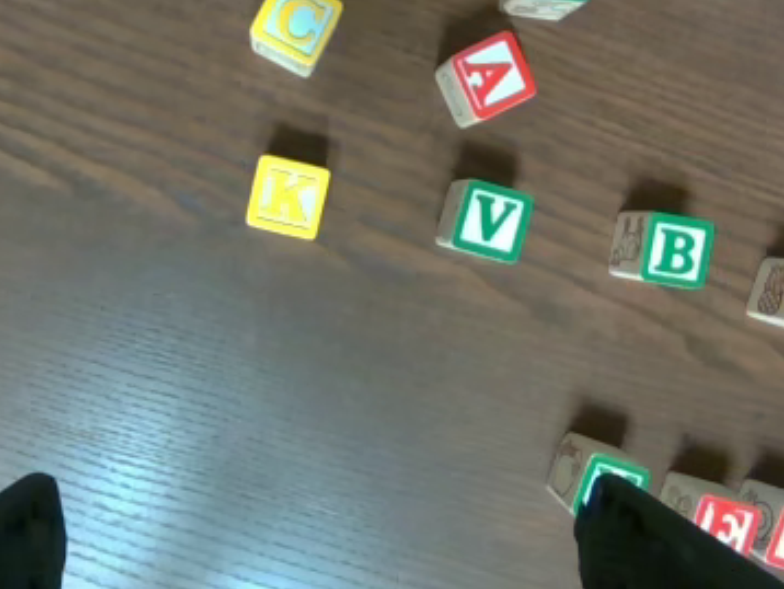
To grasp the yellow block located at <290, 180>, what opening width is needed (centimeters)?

3.0 cm

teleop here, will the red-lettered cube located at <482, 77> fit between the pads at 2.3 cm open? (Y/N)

N

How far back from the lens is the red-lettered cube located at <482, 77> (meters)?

0.297 m

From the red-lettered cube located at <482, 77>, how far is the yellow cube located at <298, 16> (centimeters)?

8.0 cm

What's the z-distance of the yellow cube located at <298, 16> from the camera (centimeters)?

29.1 cm

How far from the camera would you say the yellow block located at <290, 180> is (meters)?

0.296 m

